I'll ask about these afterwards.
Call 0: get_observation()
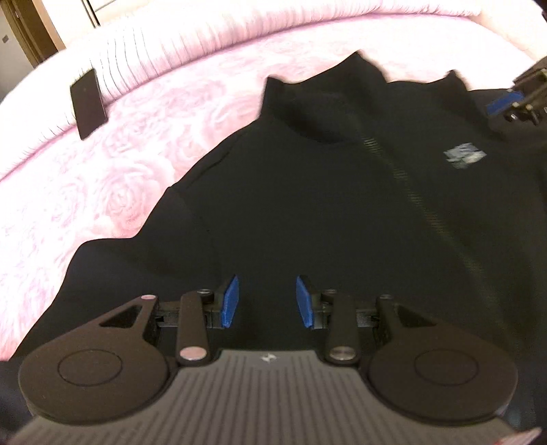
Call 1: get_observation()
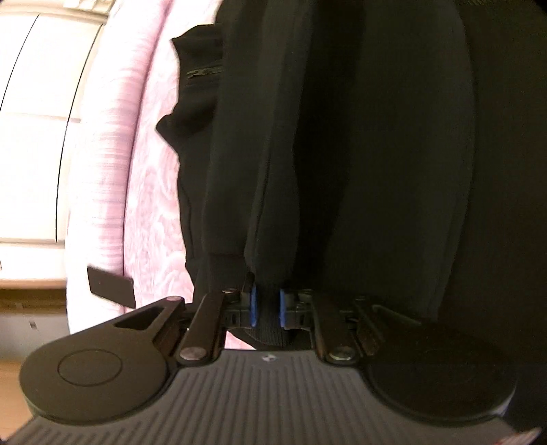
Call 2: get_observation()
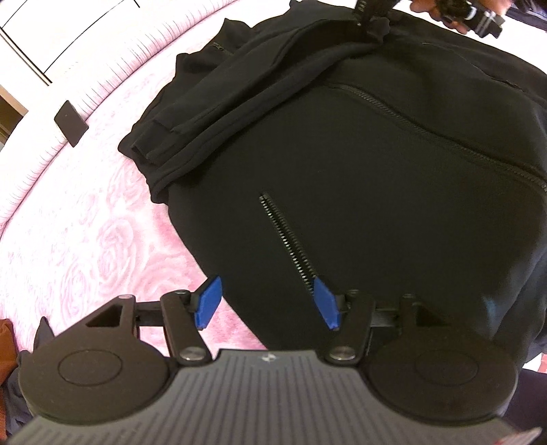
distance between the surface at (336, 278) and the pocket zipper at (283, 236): 5.6 centimetres
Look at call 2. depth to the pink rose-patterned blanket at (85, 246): 31.0 centimetres
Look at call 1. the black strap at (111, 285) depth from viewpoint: 48.1 centimetres
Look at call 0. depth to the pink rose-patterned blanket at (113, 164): 32.1 centimetres
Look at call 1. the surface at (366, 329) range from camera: 7.7 centimetres
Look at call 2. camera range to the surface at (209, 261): 22.1 centimetres
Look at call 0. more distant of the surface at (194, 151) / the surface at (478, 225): the surface at (194, 151)
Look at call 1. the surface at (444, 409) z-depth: 3.5 centimetres
